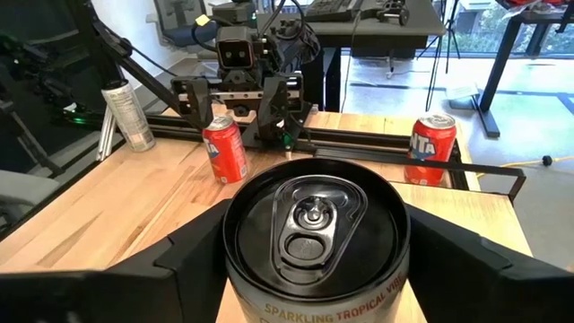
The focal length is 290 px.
Between the claim that the lid at pixel (x=439, y=120) is further left than the red can at pixel (x=221, y=134) and the claim that the red can at pixel (x=221, y=134) is further left than the lid at pixel (x=439, y=120), which is correct, the first claim or the second claim? Answer: the second claim
By the rule that equal-sized things look smaller with distance, which of two equal-sized objects at these positions would seem smallest, the canned beverage at pixel (x=316, y=234) or the red can at pixel (x=221, y=134)? Answer: the red can
Which side of the frame, right or left, would you cut away to lose the lid at pixel (x=439, y=120) while keeping the canned beverage at pixel (x=316, y=234)? Answer: right
With x increasing to the right across the image, is the x-coordinate of the canned beverage at pixel (x=316, y=234) greater than that of the red can at pixel (x=221, y=134)? Answer: yes
Pulled directly away from the camera, would the canned beverage at pixel (x=316, y=234) lead the way ahead of the red can at pixel (x=221, y=134)? Answer: no
